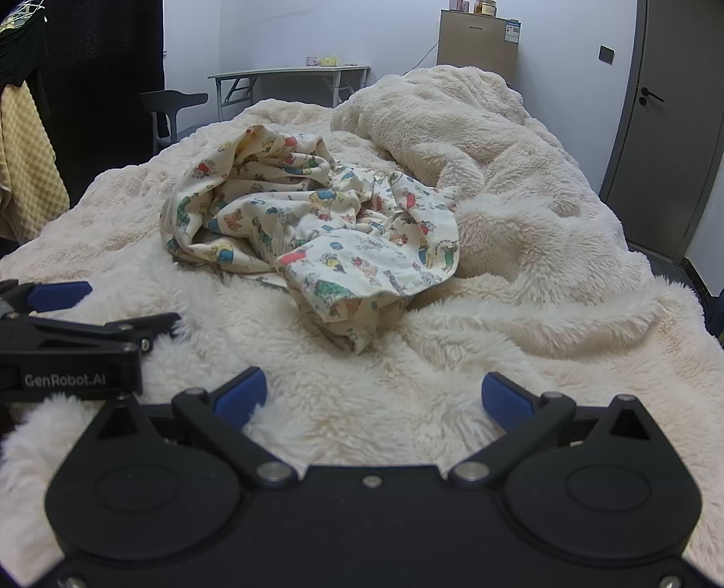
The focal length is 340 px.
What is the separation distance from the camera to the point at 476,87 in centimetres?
53.4

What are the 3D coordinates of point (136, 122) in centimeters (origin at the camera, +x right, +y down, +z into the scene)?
(-131.9, -98.4, 130.8)

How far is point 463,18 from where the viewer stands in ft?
3.581

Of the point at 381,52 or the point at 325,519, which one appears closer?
the point at 325,519

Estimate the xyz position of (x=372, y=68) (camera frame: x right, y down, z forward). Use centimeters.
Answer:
(-1.8, -141.4, 168.5)

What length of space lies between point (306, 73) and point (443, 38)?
777 mm

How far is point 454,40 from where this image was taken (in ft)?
3.845

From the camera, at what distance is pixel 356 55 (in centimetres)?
165.9

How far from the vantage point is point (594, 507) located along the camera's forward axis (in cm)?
4.2

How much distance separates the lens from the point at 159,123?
1294 mm

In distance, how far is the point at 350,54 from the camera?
1666 millimetres

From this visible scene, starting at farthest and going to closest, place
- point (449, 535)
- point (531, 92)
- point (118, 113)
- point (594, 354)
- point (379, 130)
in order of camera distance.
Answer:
point (531, 92) > point (118, 113) > point (379, 130) > point (594, 354) > point (449, 535)

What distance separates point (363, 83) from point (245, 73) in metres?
0.740

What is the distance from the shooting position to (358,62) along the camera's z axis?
1.685m

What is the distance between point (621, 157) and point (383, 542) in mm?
2286

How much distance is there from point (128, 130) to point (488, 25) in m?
1.902

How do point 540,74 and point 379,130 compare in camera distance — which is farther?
point 540,74
